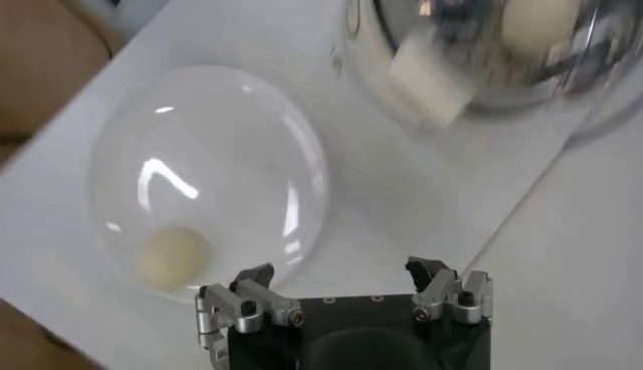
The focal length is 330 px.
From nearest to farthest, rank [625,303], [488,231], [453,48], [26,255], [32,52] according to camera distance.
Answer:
[453,48] < [26,255] < [488,231] < [625,303] < [32,52]

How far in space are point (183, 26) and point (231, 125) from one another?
145mm

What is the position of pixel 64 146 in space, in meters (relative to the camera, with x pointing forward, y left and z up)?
(0.422, 0.334, 0.058)

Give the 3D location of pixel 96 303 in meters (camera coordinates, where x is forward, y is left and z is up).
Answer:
(0.444, 0.308, -0.151)

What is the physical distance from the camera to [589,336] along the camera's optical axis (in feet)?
2.028

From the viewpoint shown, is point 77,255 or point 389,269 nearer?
point 77,255

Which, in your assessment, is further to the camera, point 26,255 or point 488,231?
point 488,231

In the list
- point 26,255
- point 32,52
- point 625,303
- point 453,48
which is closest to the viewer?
point 453,48

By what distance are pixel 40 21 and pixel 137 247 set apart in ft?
3.490

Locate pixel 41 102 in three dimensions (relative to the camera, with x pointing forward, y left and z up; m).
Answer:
(1.046, 0.902, 0.284)

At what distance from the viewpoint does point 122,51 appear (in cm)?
42.8

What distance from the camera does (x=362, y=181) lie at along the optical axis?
510mm

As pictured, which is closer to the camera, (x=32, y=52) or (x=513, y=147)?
(x=513, y=147)

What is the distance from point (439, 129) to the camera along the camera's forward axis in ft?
1.744

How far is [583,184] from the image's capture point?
0.583m

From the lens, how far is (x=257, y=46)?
0.465 metres

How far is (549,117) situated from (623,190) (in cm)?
21.3

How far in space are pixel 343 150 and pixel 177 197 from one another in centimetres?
24.5

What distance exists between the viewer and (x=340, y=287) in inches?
20.21

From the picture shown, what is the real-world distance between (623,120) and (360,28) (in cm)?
53.0

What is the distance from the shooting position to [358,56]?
487 millimetres

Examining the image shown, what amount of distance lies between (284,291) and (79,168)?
32.3cm

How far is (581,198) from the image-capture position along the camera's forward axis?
58.4cm
